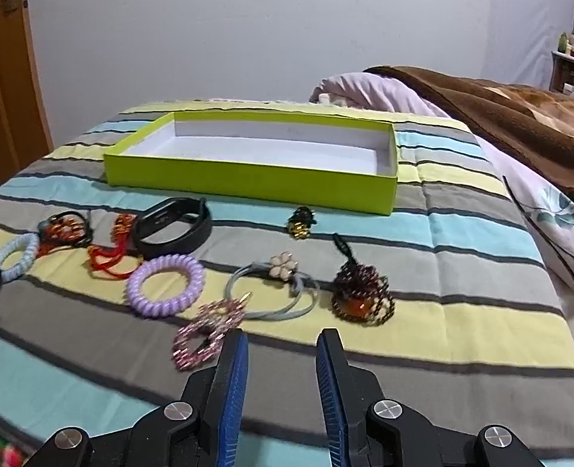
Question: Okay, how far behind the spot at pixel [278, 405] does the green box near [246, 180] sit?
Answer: 14.8 centimeters.

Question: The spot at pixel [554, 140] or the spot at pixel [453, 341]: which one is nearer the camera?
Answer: The spot at pixel [453, 341] is in front.

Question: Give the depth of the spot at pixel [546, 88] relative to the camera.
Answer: Maybe 179.3 centimeters.

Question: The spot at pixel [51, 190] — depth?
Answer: Maybe 34.1 centimeters.

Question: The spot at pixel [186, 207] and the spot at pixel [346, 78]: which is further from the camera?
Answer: The farther one is the spot at pixel [346, 78].

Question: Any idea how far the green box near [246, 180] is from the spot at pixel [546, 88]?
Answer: roughly 245.0 centimeters

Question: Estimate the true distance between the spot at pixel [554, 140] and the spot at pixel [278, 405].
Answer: About 70.6 centimeters.

